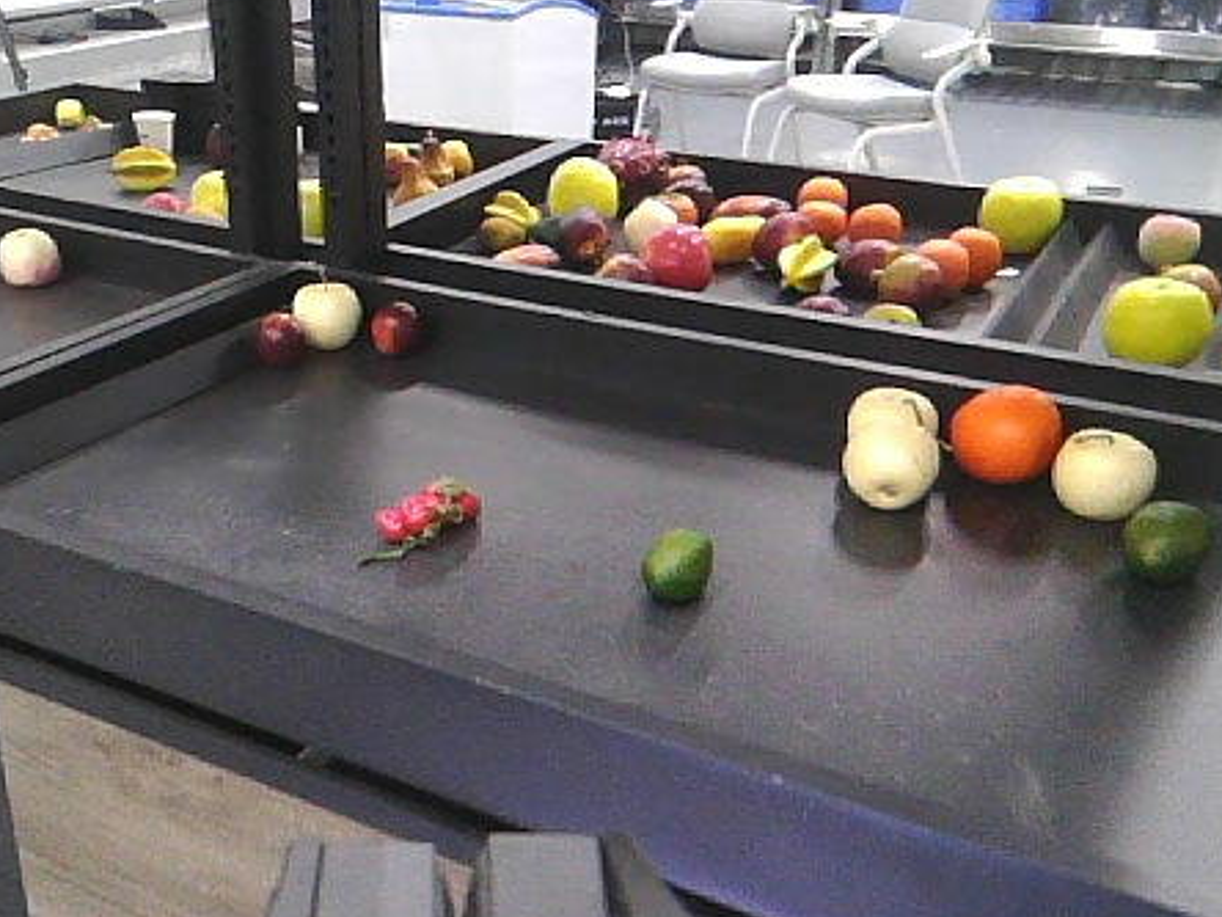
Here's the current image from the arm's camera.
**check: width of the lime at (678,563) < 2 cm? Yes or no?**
no

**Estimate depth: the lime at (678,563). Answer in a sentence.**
In this image, the depth of the lime at (678,563) is roughly 1042 mm.

